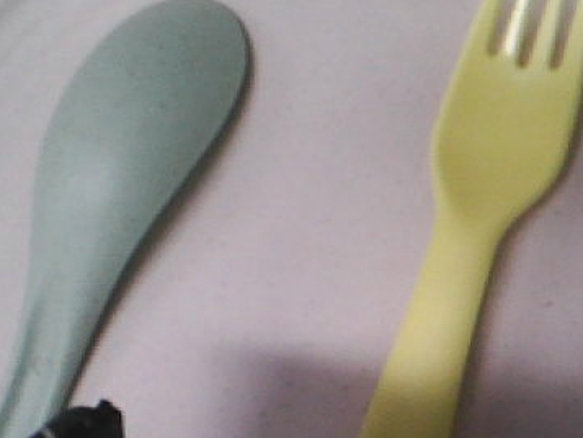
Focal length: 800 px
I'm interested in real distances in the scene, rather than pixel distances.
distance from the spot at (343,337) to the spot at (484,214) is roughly 37 millimetres
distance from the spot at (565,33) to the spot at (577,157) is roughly 24 millimetres
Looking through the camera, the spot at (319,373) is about 159 millimetres away.
